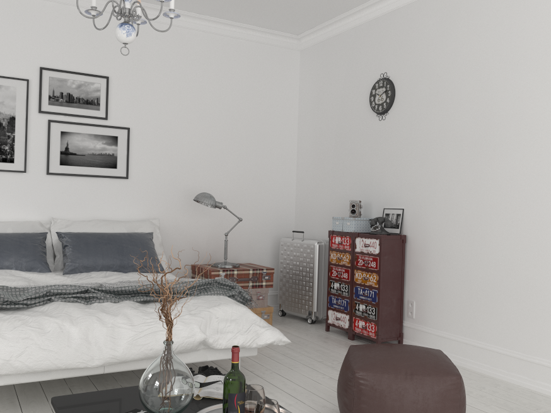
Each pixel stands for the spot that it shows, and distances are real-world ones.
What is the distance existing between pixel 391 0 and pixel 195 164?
2.41 m

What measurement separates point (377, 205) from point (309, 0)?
6.46ft

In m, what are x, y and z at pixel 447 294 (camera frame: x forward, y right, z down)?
(4.27, 1.32, 0.68)

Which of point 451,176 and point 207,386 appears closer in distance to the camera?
point 207,386

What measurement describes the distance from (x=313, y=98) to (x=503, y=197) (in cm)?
267

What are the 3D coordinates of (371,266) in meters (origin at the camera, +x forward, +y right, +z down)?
(4.63, 0.80, 0.50)

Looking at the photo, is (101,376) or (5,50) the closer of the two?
(101,376)

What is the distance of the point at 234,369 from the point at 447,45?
333 centimetres

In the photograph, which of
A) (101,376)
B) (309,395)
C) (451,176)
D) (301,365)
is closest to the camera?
(309,395)

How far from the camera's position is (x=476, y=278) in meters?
4.03

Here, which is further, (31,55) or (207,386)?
(31,55)

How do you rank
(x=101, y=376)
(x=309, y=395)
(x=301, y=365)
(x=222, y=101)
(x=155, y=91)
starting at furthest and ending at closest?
(x=222, y=101)
(x=155, y=91)
(x=301, y=365)
(x=101, y=376)
(x=309, y=395)

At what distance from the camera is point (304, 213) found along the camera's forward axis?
19.9 feet

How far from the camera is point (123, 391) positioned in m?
2.40

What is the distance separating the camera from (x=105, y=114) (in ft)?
17.1

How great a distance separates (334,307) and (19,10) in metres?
3.79

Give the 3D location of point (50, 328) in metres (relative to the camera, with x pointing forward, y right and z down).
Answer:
(2.88, -1.15, 0.63)

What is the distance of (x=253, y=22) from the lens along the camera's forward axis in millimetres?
5759

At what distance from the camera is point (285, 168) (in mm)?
6187

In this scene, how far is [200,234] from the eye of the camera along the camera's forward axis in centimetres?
570

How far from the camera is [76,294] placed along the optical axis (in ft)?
11.0

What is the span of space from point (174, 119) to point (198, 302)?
103 inches

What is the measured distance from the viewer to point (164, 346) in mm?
2144
